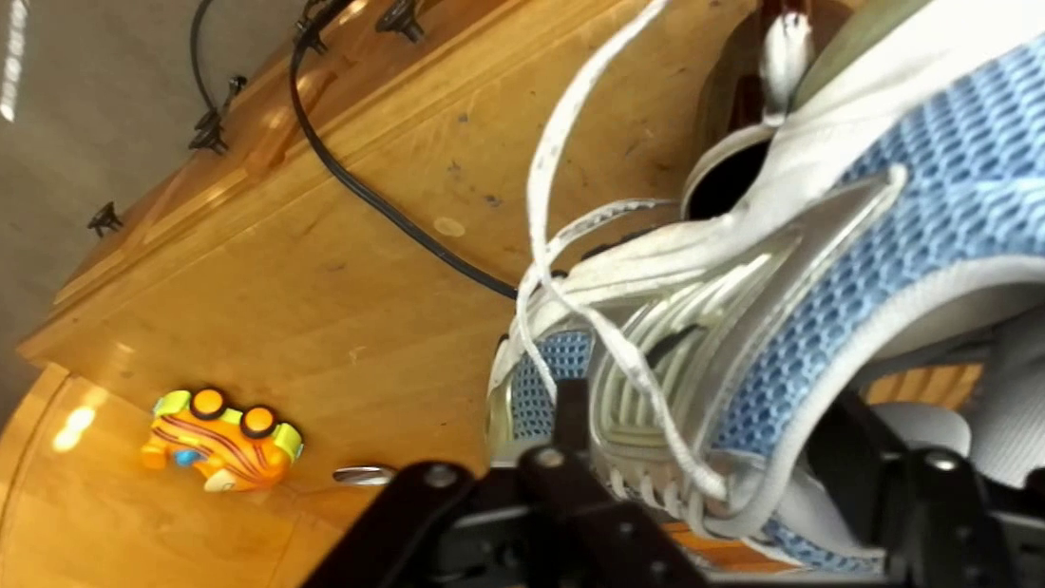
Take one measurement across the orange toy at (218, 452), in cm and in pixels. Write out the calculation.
Real size ≈ 7.6 cm
Endpoints: (205, 491), (235, 408)
Size in the image = √((235 − 205)² + (491 − 408)²) = 88 px
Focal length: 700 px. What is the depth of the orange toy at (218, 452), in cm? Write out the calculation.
Depth = focal length × real size ÷ size in the image = 700 × 7.6 ÷ 88 = 60.5 cm
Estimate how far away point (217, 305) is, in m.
0.49
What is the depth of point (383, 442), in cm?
62.8
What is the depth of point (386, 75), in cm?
35.3
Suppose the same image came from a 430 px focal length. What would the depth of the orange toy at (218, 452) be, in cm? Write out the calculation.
Depth = focal length × real size ÷ size in the image = 430 × 7.6 ÷ 88 = 37.1 cm
